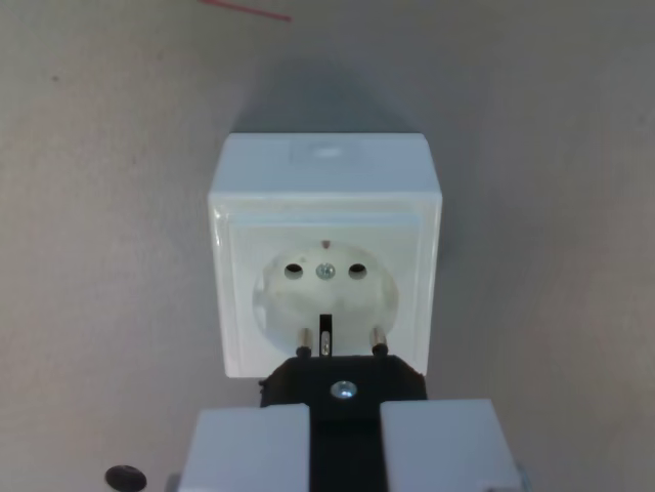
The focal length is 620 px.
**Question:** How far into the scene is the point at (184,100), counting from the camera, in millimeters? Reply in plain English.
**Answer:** The point at (184,100) lies at roughly 193 millimeters from the camera.

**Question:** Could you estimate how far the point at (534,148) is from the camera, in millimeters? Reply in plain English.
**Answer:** Seen from the camera, the point at (534,148) lies at a depth of 200 millimeters.

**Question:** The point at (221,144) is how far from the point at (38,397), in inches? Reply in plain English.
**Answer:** From the point at (38,397) to the point at (221,144) it is 5.2 inches.

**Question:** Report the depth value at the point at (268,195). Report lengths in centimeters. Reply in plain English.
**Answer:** Along the camera's viewing axis, the point at (268,195) is 15.7 centimeters out.

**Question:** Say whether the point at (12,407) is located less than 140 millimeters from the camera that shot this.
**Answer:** No.

